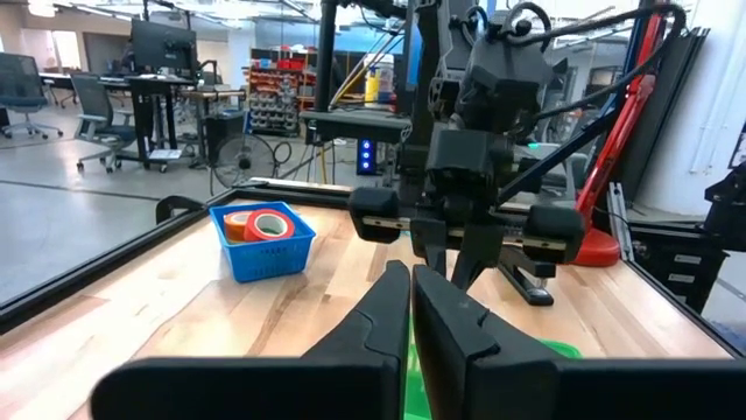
Q1. Does the orange tape roll at (234, 219) fall inside the left half of the frame?
A1. yes

Q2. If the right side of the image is trimmed away right up to the gripper, is the orange-red tape roll at (271, 226) removed?
A2. no

Q3. If I slice the image with a vertical cut through the gripper, which piece, left or right, would not contain the orange-red tape roll at (271, 226)?
A3. right

